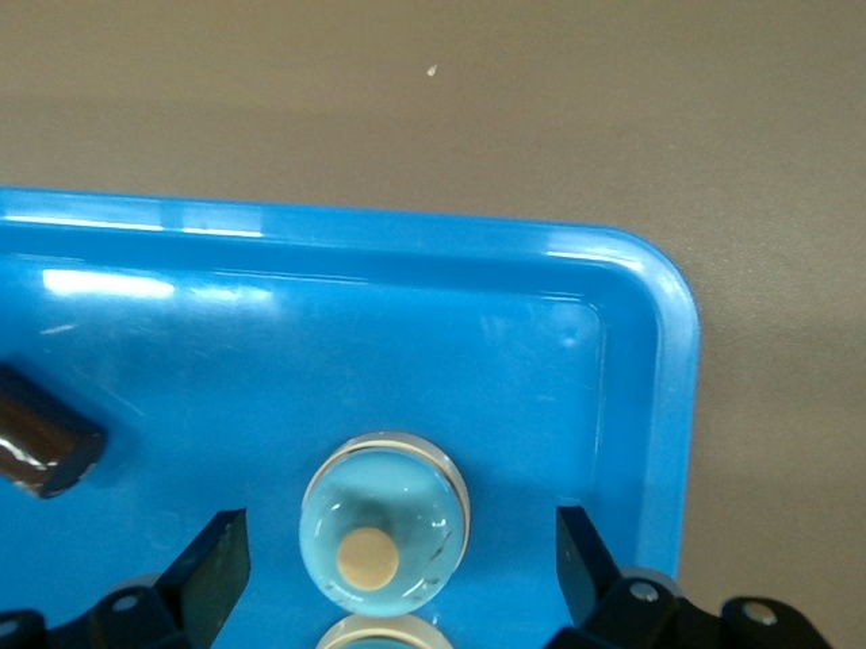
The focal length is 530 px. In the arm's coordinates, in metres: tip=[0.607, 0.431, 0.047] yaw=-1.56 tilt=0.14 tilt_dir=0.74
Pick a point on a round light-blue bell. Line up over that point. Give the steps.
Round light-blue bell: pixel (387, 526)
Going straight down, the gripper lands at: (406, 504)
Error right in the picture ≈ -0.006 m
Error up in the picture ≈ -0.006 m
Picture right, in the arm's axes = (cos(yaw), sin(yaw)) = (cos(-1.56), sin(-1.56)) = (0.011, -1.000)
Picture up, in the arm's axes = (-sin(yaw), cos(yaw)) = (1.000, 0.011)
Move = error right × picture right + error up × picture up = -0.006 × (0.011, -1.000) + (-0.006) × (1.000, 0.011) = (-0.006, 0.006) m
Goal = tip + move = (0.607, 0.431) + (-0.006, 0.006) = (0.601, 0.437) m
Length of the move = √((-0.006)² + 0.006²) = 0.008 m
Lined up before the move (within 0.02 m)? 0.008 < 0.02, so yes
